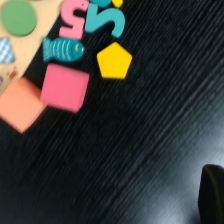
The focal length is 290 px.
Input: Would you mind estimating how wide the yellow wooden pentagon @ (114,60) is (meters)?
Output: 0.032 meters
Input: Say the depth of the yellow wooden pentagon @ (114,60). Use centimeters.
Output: 27.3 centimeters
